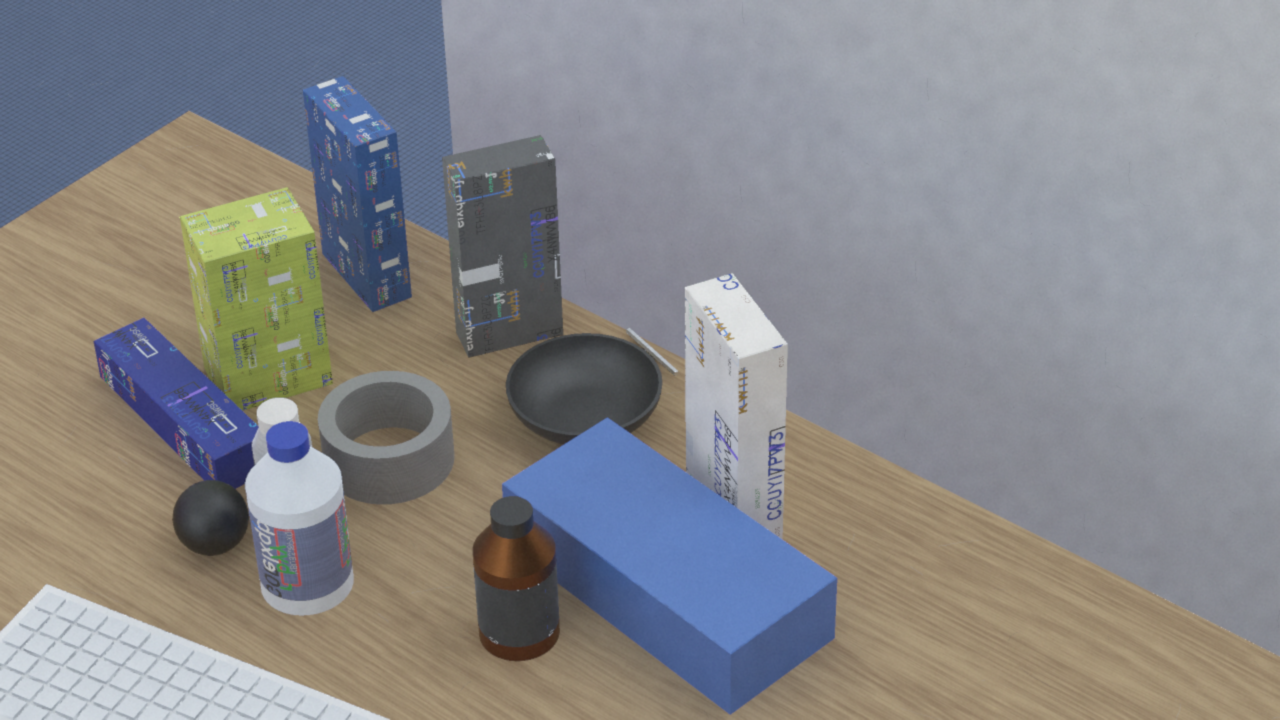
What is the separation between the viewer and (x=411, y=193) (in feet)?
11.29

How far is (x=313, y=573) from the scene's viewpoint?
6.203ft

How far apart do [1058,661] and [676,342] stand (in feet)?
3.02

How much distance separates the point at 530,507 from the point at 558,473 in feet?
0.38

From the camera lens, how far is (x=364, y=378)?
80.54 inches

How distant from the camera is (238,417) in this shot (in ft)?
6.65

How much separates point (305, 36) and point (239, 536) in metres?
1.89

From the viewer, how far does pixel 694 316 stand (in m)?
1.89

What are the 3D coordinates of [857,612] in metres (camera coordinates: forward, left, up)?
(1.909, -0.159, -0.185)

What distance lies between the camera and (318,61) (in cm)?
368.5

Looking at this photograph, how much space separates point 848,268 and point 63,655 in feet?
3.02

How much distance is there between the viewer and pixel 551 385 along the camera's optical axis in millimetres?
2098

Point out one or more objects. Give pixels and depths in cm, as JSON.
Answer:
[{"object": "bottle", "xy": [299, 524], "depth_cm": 185.7}, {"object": "box", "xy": [504, 245], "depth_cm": 207.7}]

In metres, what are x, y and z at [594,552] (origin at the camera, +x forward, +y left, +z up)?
(1.872, 0.033, -0.138)

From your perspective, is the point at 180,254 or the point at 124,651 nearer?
the point at 124,651

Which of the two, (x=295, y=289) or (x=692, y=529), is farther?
(x=295, y=289)

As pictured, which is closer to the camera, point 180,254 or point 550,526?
point 550,526

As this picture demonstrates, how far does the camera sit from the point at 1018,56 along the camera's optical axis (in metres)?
2.21
